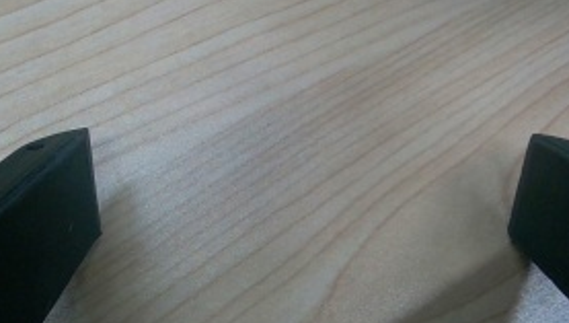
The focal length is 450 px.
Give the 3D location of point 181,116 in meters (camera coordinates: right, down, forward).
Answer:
(-0.026, -0.011, 0.110)

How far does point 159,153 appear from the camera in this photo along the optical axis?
0.347ft

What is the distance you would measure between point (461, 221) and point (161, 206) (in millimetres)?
68

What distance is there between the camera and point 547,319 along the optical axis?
0.314ft

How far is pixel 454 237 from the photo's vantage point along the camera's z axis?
0.333ft

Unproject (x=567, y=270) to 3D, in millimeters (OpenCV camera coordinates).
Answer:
(49, 19, 80)

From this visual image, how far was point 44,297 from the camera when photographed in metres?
0.071

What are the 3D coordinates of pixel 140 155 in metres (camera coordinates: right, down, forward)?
(-0.034, -0.002, 0.105)

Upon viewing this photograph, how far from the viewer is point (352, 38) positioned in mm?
121

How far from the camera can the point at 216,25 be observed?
0.395 feet

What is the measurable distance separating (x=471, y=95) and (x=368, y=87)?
0.026m

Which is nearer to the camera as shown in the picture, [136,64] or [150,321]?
[150,321]

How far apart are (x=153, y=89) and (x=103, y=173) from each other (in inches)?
0.97

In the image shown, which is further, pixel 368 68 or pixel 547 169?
pixel 368 68

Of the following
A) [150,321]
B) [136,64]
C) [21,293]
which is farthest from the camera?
[136,64]

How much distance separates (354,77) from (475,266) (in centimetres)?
5.3

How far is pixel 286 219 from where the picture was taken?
3.99 inches

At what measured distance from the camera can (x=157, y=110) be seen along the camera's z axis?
4.33 inches

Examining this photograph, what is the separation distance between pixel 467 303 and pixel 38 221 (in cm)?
8.4

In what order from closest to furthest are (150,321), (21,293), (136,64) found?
(21,293) → (150,321) → (136,64)

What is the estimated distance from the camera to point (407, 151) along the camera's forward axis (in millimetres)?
109

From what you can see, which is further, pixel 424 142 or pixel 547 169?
pixel 424 142
